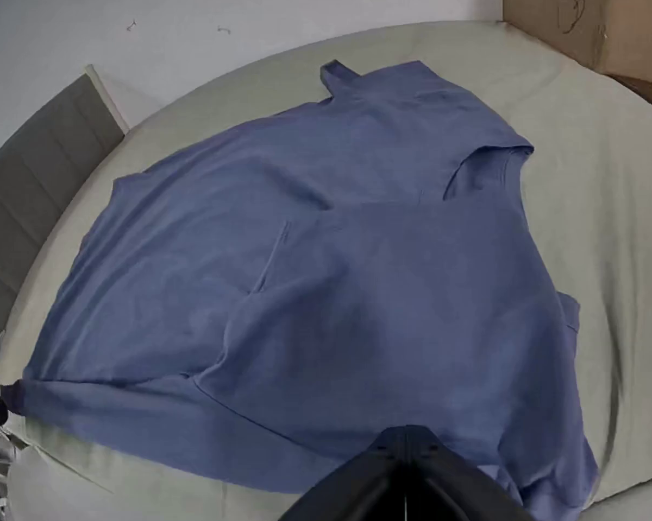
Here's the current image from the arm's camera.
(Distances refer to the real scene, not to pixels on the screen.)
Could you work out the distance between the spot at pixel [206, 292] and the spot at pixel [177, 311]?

1.3 inches

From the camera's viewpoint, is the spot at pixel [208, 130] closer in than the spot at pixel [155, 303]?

no

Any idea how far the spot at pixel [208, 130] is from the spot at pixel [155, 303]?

15.9 inches

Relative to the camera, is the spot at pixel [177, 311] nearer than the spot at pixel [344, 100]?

yes

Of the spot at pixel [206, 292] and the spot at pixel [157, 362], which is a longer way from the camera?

the spot at pixel [206, 292]

